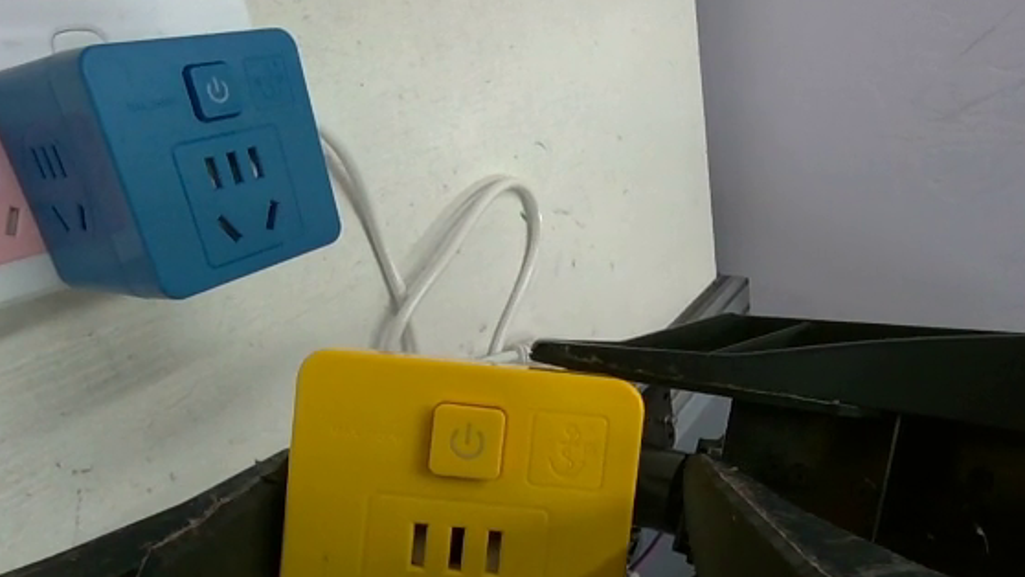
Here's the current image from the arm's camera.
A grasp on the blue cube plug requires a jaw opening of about 3.1 inches.
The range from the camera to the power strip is 7.5 inches.
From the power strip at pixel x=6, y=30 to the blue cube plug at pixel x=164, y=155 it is 2.7 inches.
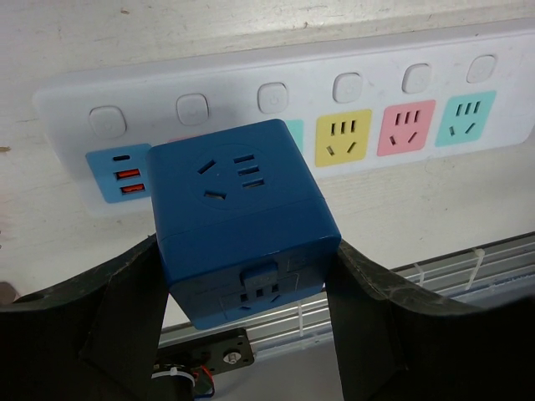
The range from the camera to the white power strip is 7.0 inches.
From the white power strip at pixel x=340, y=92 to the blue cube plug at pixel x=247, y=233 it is 4.4 inches.
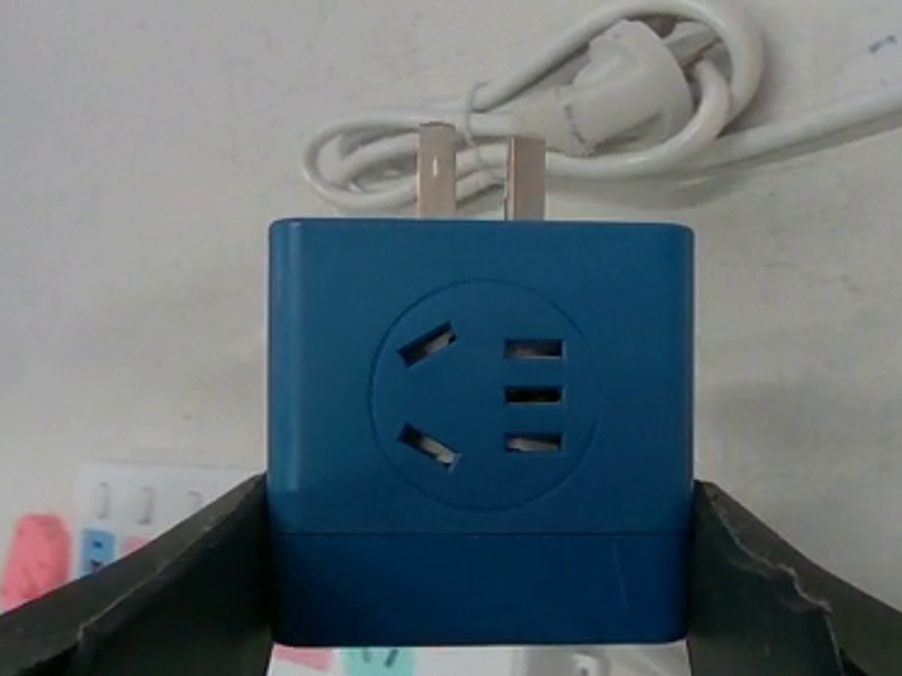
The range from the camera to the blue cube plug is 5.1 inches.
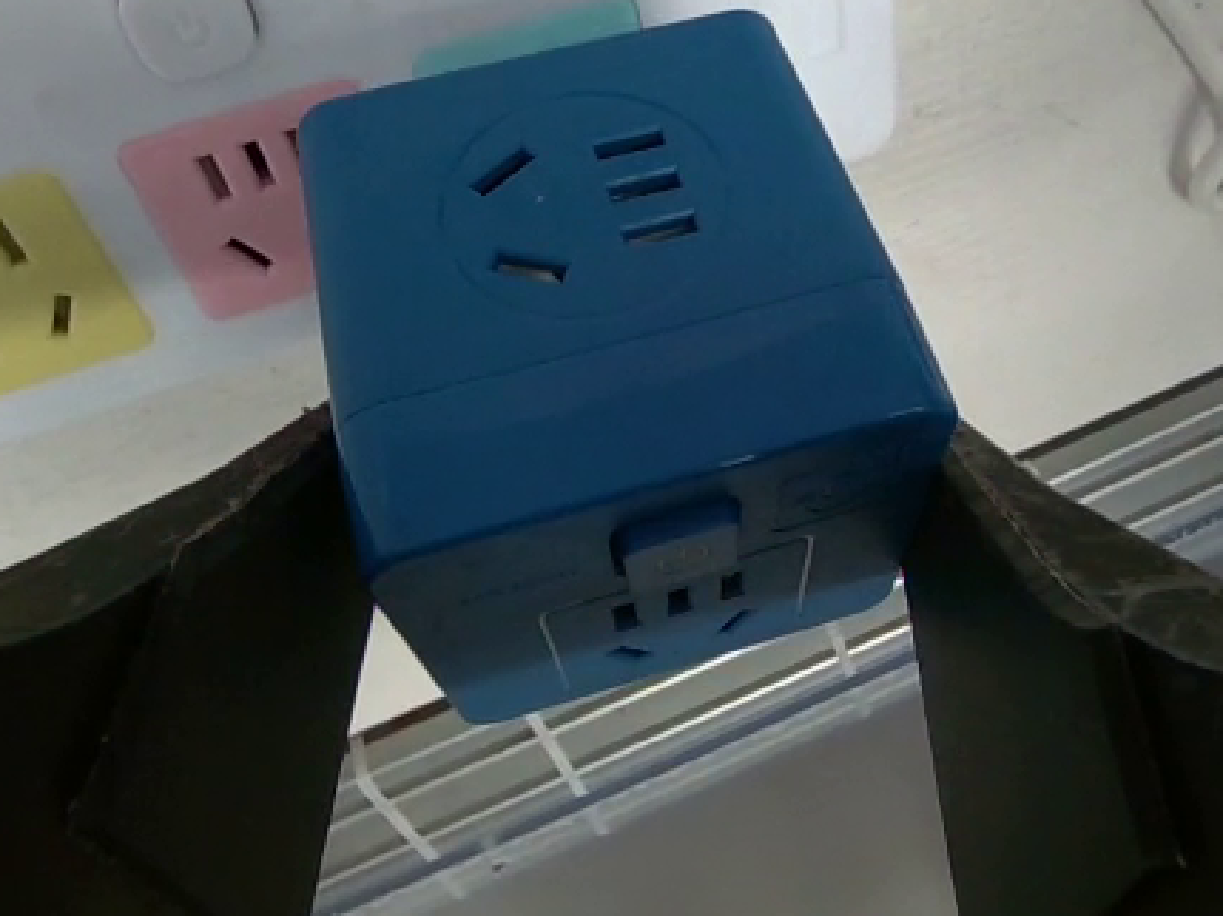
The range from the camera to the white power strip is 5.5 inches.
